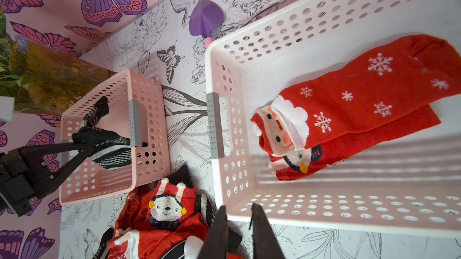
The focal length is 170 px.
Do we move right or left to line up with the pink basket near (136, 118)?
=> left
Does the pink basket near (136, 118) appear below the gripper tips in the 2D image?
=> No.
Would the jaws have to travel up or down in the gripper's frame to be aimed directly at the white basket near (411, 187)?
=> Move down.
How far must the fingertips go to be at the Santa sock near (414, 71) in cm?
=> 21.1 cm in a straight line.
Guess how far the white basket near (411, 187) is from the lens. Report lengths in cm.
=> It's roughly 18.4 cm from the lens.
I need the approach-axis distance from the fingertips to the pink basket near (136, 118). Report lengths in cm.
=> 20.4 cm or so.
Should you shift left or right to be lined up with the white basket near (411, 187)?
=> Easy: right.
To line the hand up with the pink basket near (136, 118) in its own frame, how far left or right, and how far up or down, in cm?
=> You'd move 18.2 cm left and 4.6 cm down.
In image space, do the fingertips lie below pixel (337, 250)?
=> No.
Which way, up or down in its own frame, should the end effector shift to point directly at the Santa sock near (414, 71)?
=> Move the gripper up.
